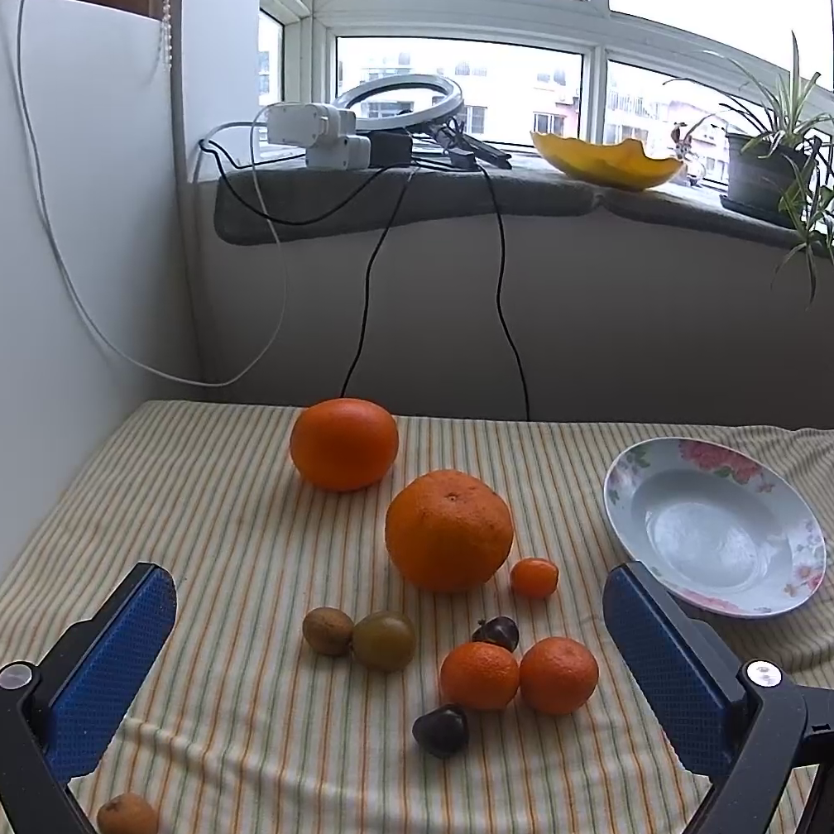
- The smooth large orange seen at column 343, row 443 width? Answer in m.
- About 0.075 metres across.
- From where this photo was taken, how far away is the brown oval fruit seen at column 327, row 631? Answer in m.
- Roughly 0.242 metres from the viewpoint.
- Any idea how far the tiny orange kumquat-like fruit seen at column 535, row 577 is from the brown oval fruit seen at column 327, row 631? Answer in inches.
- My estimate is 4.8 inches.
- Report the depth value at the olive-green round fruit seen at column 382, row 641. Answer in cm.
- Estimated at 23.2 centimetres.
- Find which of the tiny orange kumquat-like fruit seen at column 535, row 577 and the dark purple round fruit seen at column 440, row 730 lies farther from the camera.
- The tiny orange kumquat-like fruit.
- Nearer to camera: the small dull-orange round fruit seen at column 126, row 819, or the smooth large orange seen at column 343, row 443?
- The nearer one is the small dull-orange round fruit.
